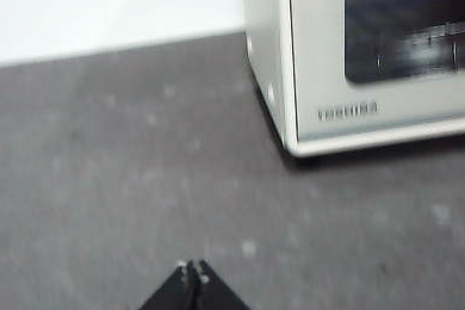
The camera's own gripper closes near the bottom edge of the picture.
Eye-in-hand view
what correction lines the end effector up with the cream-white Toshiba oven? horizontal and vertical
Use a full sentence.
The horizontal and vertical correction to target the cream-white Toshiba oven is 128mm to the right and 50mm up.
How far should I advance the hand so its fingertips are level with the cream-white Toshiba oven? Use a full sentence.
The fingertips would come level with the cream-white Toshiba oven after a forward move of 241mm.
